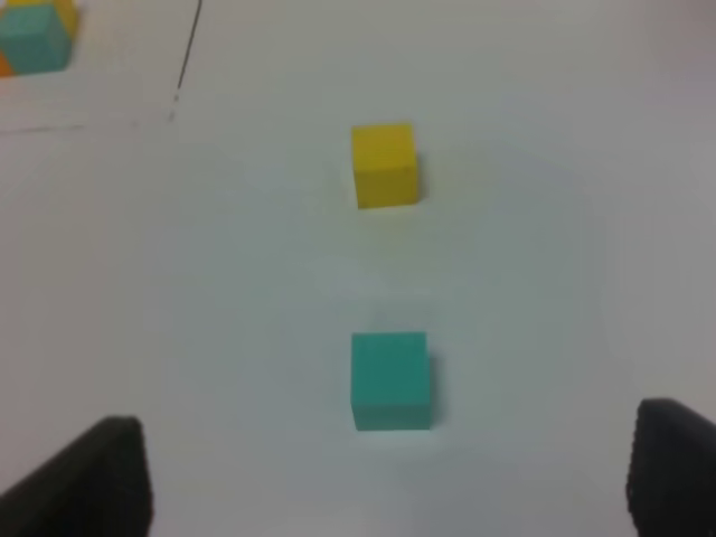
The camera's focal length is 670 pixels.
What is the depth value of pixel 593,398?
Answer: about 33.6cm
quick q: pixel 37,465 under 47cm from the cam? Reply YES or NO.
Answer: YES
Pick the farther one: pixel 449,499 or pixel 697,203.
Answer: pixel 697,203
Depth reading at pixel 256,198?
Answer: about 43.1cm
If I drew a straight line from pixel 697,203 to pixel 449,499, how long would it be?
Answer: about 23.4cm
